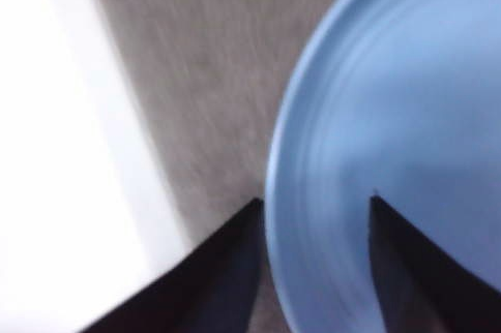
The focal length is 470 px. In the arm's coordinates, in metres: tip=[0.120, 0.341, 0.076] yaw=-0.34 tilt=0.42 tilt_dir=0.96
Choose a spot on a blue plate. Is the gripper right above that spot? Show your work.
Blue plate: at (464, 87)
Going straight down, the gripper lands at: (305, 194)
Offset right in the picture: about 0.058 m
Offset up in the picture: about 0.037 m
Picture right, in the arm's axes = (cos(yaw), sin(yaw)) = (cos(-0.34), sin(-0.34)) = (0.943, -0.333)
Picture up, in the arm's axes = (-sin(yaw), cos(yaw)) = (0.333, 0.943)
Move = offset right * picture right + offset up * picture up = 0.058 * (0.943, -0.333) + 0.037 * (0.333, 0.943) = (0.067, 0.016) m
New position = tip + move = (0.120, 0.341) + (0.067, 0.016) = (0.187, 0.357) m
Length of the move = sqrt(0.067^2 + 0.016^2) = 0.069 m
Lined up (within 0.02 m)? 0.069 >= 0.02, so no
